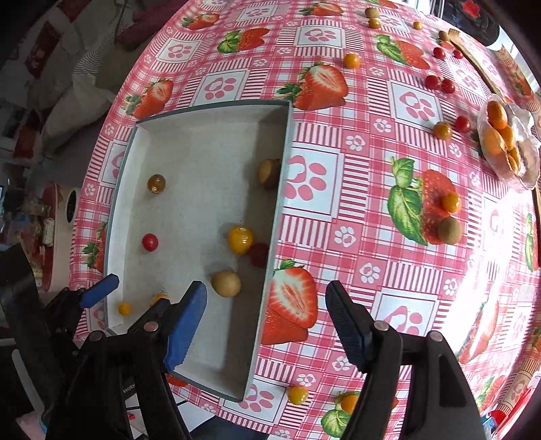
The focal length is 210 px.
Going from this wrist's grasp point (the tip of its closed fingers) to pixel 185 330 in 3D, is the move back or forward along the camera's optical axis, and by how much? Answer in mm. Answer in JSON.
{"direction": "back", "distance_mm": 49}

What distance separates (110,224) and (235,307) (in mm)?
187

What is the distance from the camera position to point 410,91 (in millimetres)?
165

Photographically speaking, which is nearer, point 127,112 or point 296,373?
point 296,373

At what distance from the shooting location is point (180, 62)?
257mm

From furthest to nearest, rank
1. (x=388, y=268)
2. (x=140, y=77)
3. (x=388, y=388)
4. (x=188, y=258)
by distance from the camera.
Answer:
1. (x=140, y=77)
2. (x=188, y=258)
3. (x=388, y=268)
4. (x=388, y=388)

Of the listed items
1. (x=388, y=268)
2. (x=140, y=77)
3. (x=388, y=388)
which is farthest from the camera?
(x=140, y=77)

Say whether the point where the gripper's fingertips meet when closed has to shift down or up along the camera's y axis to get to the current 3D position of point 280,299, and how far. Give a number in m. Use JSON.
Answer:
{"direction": "down", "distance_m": 0.028}

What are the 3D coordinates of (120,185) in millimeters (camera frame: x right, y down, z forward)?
(-187, -59, 216)

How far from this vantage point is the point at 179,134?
23.0 centimetres

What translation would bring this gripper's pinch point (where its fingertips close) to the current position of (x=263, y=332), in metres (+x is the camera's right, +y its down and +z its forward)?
(-0.003, 0.063, 0.058)

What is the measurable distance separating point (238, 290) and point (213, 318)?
5.0 cm

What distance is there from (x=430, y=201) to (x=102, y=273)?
0.432 meters

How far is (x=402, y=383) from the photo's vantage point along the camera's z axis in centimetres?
14.3

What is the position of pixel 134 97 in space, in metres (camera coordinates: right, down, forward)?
(-0.214, -0.217, 0.237)

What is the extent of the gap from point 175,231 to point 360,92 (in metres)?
0.265

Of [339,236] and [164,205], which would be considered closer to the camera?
[339,236]

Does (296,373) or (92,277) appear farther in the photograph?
(92,277)

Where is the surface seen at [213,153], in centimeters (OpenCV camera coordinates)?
(-5.7, -8.6, 21.4)

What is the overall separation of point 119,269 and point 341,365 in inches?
11.56

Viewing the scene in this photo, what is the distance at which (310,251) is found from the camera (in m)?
0.185

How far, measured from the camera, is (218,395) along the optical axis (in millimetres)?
157

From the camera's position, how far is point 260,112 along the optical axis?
187mm

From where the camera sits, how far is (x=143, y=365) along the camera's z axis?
0.050 m

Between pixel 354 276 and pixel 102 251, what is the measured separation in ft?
1.091

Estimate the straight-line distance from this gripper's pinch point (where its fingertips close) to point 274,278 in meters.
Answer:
0.062

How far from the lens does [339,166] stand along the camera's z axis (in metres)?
0.184
